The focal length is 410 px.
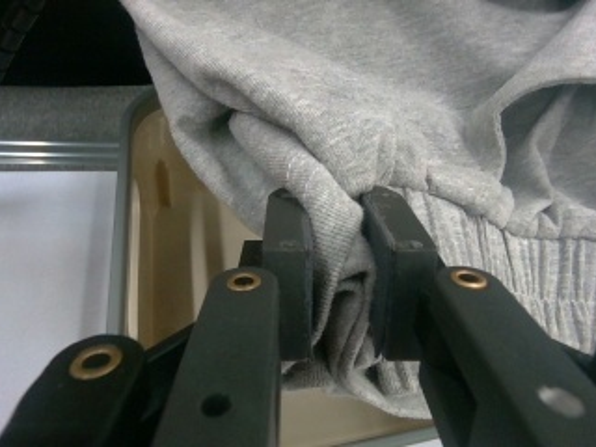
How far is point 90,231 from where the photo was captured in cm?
26.2

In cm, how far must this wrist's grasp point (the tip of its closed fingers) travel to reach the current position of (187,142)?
5.9

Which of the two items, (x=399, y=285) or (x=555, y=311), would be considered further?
(x=555, y=311)

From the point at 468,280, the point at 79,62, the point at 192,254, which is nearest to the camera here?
the point at 468,280

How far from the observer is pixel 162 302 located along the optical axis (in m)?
0.24

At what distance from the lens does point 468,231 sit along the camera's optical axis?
13.5 cm

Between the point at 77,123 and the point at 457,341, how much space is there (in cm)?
118.3

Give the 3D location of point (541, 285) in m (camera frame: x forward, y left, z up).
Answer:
(0.141, -0.086, -0.022)

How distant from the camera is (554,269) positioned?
0.14m

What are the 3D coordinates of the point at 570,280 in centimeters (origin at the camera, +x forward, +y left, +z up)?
(13.9, -9.5, -2.0)

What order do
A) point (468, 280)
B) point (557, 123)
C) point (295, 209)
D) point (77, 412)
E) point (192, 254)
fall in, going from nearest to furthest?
1. point (77, 412)
2. point (468, 280)
3. point (295, 209)
4. point (557, 123)
5. point (192, 254)

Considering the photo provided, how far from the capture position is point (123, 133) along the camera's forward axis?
8.08 inches

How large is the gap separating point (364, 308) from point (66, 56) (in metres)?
1.09

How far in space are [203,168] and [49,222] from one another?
0.18 meters

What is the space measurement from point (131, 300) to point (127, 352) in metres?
0.11

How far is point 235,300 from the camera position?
0.07 m

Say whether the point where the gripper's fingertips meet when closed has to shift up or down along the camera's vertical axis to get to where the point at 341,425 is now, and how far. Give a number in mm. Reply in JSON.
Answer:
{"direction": "down", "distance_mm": 106}

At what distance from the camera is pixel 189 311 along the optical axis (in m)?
0.24

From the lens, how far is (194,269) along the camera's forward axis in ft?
0.83

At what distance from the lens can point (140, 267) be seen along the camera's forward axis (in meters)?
0.19

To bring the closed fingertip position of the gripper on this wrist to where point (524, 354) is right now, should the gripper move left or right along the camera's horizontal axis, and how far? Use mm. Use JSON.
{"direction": "right", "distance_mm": 21}

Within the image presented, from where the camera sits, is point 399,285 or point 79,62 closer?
point 399,285

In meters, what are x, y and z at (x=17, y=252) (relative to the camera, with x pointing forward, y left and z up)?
(0.244, 0.169, -0.017)

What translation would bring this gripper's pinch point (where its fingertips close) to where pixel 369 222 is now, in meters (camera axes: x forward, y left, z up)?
(-0.016, -0.007, 0.007)

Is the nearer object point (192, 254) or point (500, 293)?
point (500, 293)

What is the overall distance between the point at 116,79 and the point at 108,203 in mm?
868
